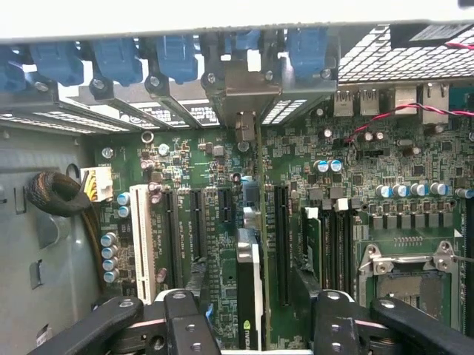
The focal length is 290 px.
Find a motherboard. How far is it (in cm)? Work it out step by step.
Position in the image: (361, 214)
Opposite edges: (101, 243), (465, 206)
Size in the image = sqrt((465 - 101)^2 + (243 - 206)^2) = 366 px
Real size: about 27.1 cm
Distance = focal length * real size / size in the image = 290 * 27.1 / 366 = 21.5 cm
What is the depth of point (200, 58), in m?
0.10
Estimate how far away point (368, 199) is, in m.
0.22
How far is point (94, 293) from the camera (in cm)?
21.5
